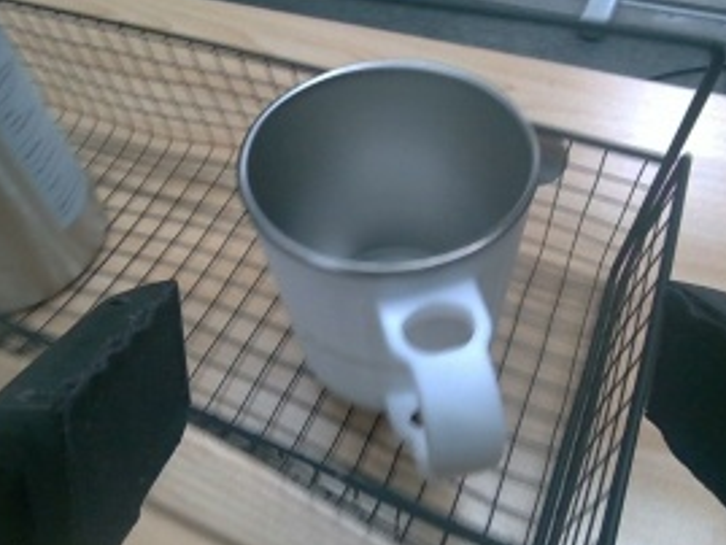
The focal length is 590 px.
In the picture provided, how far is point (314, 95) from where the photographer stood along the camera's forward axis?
0.195 m

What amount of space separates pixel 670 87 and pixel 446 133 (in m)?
0.203

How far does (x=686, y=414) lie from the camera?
0.086 metres

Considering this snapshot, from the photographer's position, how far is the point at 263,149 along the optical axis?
18.4 centimetres

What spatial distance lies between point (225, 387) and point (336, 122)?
0.116 m

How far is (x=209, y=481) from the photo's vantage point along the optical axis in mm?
220

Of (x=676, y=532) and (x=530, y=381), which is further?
(x=530, y=381)

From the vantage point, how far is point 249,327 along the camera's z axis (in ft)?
0.846

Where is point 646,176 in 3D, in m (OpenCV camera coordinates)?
(0.143, -0.048, 0.294)

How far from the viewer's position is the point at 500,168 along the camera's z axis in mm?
196

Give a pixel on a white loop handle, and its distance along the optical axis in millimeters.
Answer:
[460, 408], 138 millimeters

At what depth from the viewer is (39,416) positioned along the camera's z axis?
61 mm

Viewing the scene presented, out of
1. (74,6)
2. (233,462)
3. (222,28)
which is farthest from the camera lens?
(74,6)

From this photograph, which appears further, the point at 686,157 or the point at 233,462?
the point at 233,462

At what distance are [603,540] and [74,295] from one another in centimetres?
24.5

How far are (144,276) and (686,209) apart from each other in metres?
0.263

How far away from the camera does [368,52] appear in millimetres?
380

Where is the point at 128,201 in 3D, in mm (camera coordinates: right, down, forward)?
(-124, -38, 311)
